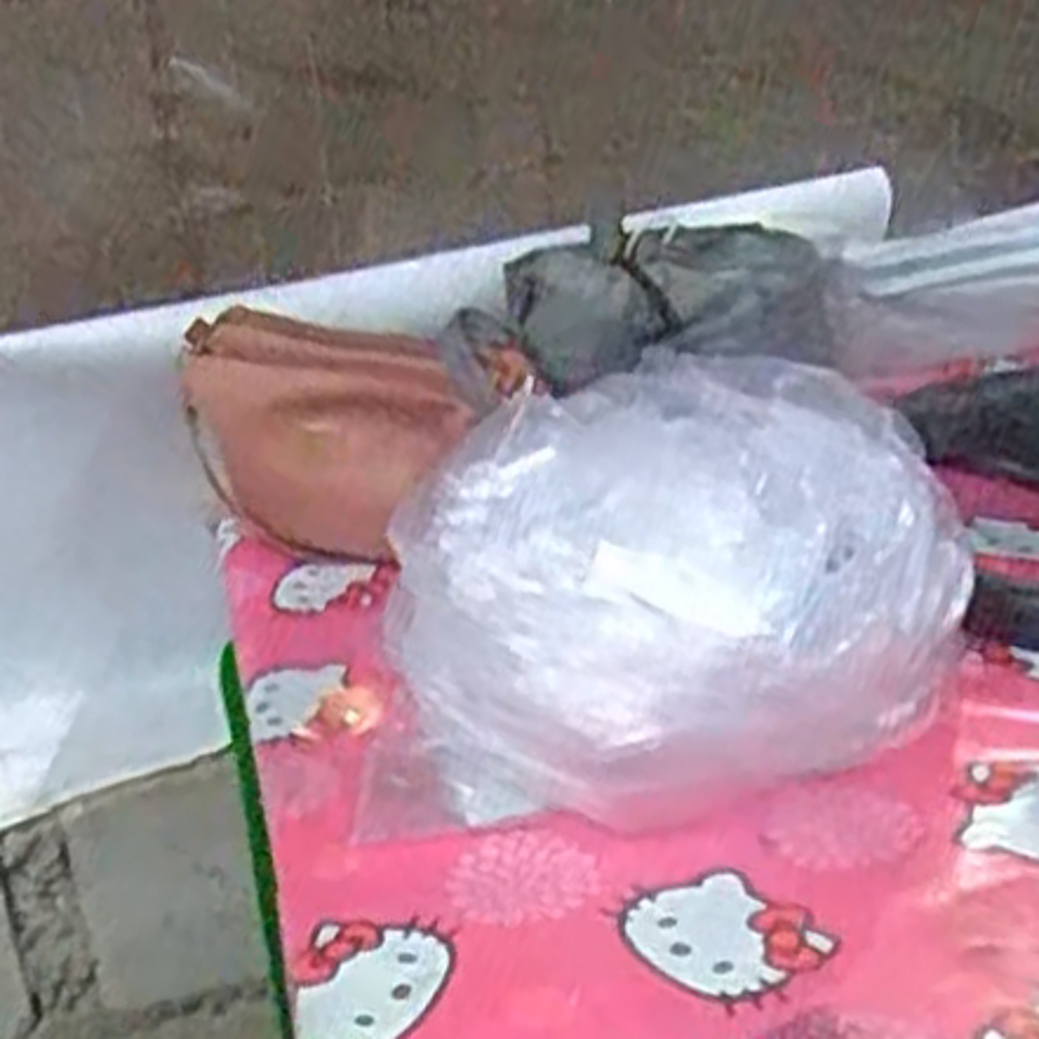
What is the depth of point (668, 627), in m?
0.71
